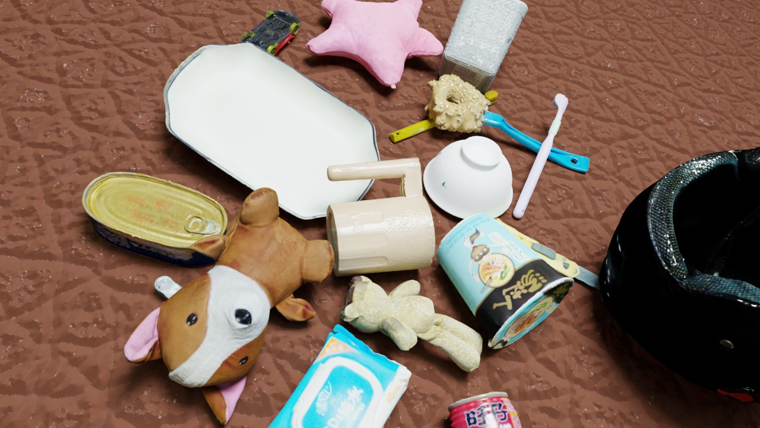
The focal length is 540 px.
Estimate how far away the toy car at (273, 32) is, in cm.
77.4
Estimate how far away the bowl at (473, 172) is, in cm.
68.0
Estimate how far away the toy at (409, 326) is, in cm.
56.5
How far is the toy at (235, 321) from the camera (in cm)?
51.6
